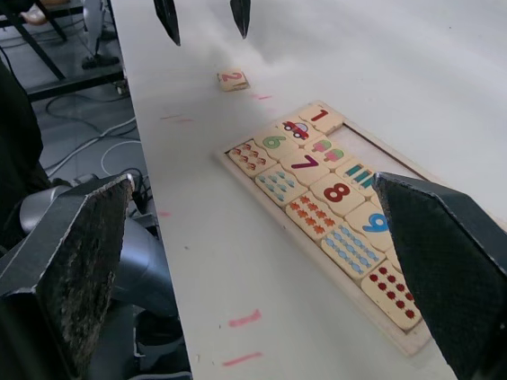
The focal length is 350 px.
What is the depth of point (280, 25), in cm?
47.8
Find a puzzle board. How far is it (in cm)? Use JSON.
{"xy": [307, 164], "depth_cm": 29.1}
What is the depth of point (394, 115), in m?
0.332
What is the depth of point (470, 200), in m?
0.070
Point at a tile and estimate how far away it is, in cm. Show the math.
Location: (332, 190)
Edge pixels: (320, 180), (353, 209)
Size in the image = sqrt((353 - 320)^2 + (209 - 180)^2) = 44 px
Physical size ≈ 3.4 cm
Depth = focal length * physical size / size in the image = 350 * 3.4 / 44 = 27.0 cm
